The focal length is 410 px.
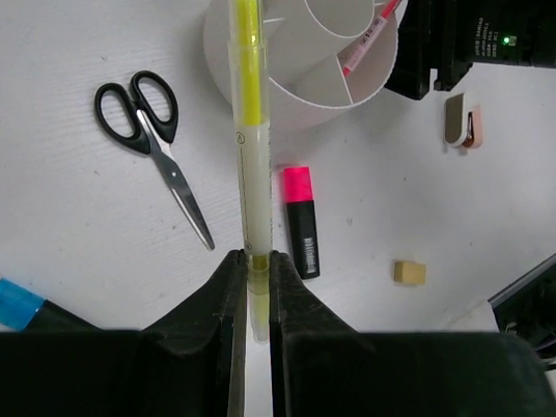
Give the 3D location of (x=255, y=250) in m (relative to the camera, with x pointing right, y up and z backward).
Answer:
(-0.007, -0.014, -0.136)

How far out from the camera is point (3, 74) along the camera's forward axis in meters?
0.294

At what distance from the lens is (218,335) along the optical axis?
0.072 m

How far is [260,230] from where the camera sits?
0.133 meters

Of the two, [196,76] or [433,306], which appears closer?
[196,76]

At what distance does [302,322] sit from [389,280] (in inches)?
14.55

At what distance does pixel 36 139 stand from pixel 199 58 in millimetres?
149

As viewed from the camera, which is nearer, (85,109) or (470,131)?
(85,109)

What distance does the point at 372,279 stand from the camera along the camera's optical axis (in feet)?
1.378

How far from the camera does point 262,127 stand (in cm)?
11.1

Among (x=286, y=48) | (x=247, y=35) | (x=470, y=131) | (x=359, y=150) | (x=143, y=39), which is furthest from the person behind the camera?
(x=470, y=131)

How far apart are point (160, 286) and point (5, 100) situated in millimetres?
179

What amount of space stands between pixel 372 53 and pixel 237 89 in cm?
27.4

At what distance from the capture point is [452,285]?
0.469 m

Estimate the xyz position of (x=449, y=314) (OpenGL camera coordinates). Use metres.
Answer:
(0.198, -0.123, -0.463)

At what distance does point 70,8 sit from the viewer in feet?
1.040

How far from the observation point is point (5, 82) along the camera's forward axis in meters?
0.294

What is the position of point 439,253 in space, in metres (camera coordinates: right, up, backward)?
(0.185, -0.052, -0.464)

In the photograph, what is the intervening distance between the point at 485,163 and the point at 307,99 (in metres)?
0.290

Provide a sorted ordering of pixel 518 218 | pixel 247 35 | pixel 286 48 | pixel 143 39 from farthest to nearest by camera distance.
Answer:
pixel 518 218
pixel 143 39
pixel 286 48
pixel 247 35

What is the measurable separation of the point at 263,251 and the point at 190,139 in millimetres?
236

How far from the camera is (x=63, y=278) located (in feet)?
0.982

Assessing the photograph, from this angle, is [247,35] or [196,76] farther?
[196,76]
